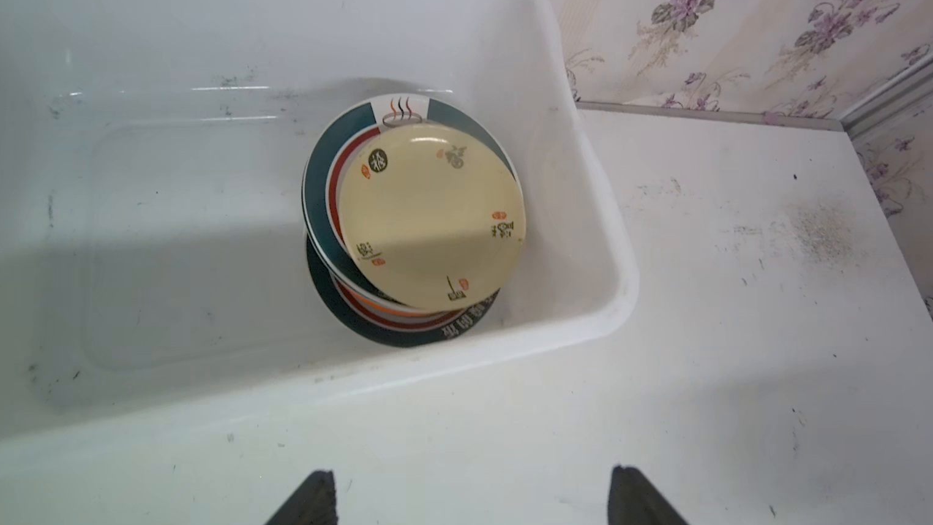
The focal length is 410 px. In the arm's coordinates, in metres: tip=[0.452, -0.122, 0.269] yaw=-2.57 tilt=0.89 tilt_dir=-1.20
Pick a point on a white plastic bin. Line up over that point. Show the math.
White plastic bin: pixel (150, 54)
Spot straight below the gripper: (399, 456)
Gap right in the picture ≈ -0.226 m
Gap up in the picture ≈ 0.286 m
Picture right, in the arm's axes = (cos(yaw), sin(yaw)) = (cos(-2.57), sin(-2.57)) = (-0.841, -0.541)
Picture up, in the arm's axes = (-sin(yaw), cos(yaw)) = (0.541, -0.841)
Move = gap right * picture right + gap up * picture up = -0.226 * (-0.841, -0.541) + 0.286 * (0.541, -0.841) = (0.345, -0.118) m
New position = tip + move = (0.452, -0.122) + (0.345, -0.118) = (0.797, -0.240) m
Distance to move = sqrt(0.345^2 + (-0.118)^2) = 0.365 m
Lined up before moving (within 0.02 m)? 0.365 >= 0.02, so no
